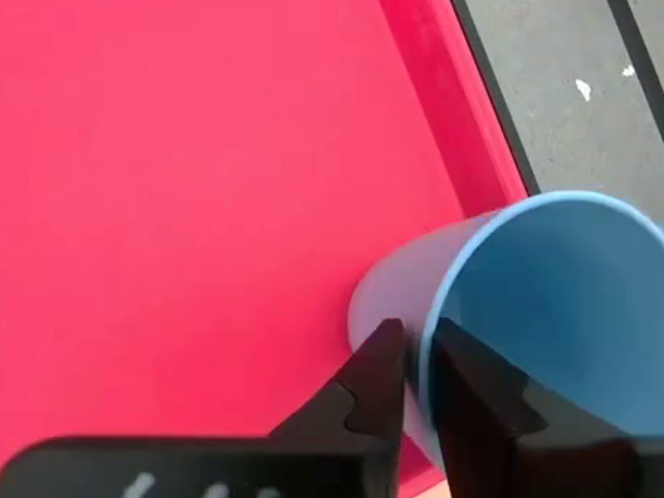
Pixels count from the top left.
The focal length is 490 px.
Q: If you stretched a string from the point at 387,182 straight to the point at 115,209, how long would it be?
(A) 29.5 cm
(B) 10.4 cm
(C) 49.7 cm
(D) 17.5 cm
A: B
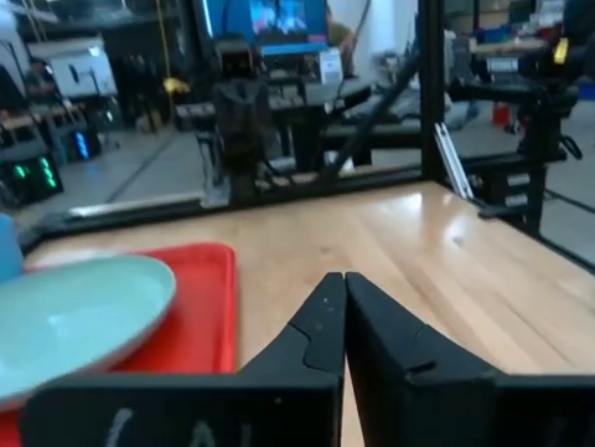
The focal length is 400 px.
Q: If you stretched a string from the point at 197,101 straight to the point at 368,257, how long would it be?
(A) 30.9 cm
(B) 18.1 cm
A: A
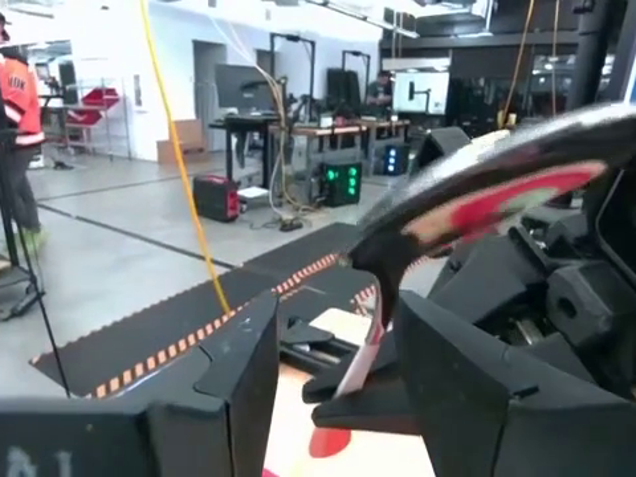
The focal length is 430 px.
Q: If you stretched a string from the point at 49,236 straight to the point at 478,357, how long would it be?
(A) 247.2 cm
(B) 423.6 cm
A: B
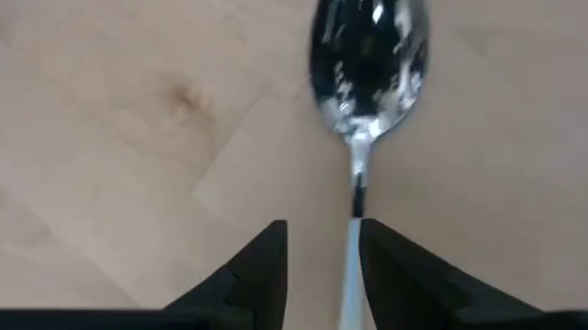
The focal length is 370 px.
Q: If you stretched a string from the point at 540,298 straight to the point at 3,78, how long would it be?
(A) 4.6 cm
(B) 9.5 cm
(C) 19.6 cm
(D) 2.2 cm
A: C
